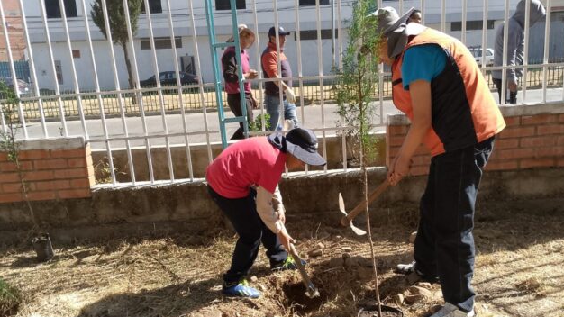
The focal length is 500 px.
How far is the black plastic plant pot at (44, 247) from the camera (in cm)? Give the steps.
Opposite edges: (40, 233), (46, 261)
Actual size: about 24.6 cm
Size in the image = sqrt((46 - 40)^2 + (261 - 233)^2) = 29 px
Distance from the camera = focal length * actual size / size in the image = 500 * 24.6 / 29 = 424.1 cm
